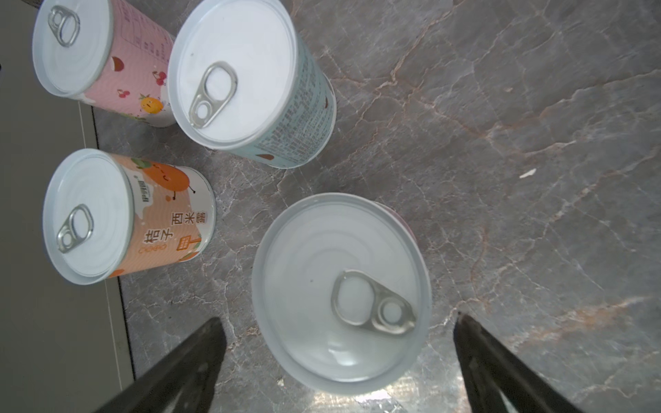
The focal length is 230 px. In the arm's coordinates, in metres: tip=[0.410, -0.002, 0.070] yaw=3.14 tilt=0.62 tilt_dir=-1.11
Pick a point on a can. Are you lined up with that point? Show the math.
Can: at (340, 286)
Spot straight below the gripper: (337, 330)
Gap right in the picture ≈ 0.002 m
Gap up in the picture ≈ 0.017 m
Picture right, in the arm's axes = (cos(yaw), sin(yaw)) = (cos(3.14), sin(3.14)) = (-1.000, 0.002)
Picture up, in the arm's axes = (-sin(yaw), cos(yaw)) = (-0.002, -1.000)
Move = gap right × picture right + gap up × picture up = 0.002 × (-1.000, 0.002) + 0.017 × (-0.002, -1.000) = (-0.002, -0.017) m
New position = tip + move = (0.410, -0.002) + (-0.002, -0.017) = (0.408, -0.019) m
Distance to move = √((-0.002)² + (-0.017)²) = 0.017 m
Lined up (within 0.02 m)? 0.017 < 0.02, so yes
